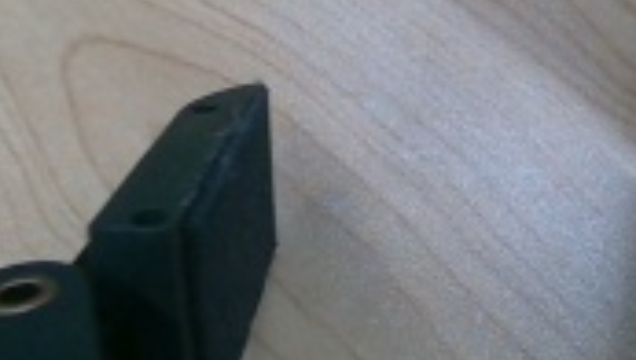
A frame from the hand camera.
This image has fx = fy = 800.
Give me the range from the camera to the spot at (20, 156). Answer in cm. 11.9 cm
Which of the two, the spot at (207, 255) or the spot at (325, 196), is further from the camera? the spot at (325, 196)
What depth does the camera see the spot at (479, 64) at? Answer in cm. 11.8 cm
